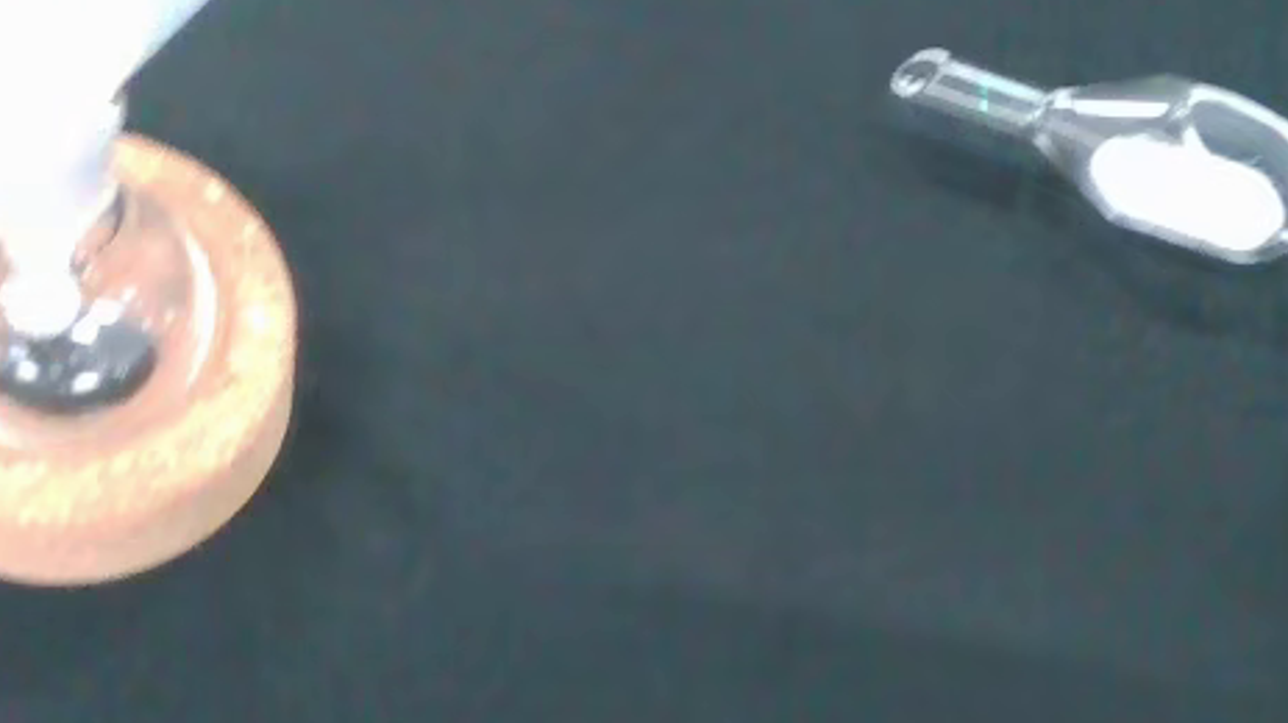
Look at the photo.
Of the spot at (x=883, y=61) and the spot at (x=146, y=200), the spot at (x=883, y=61) is lower.
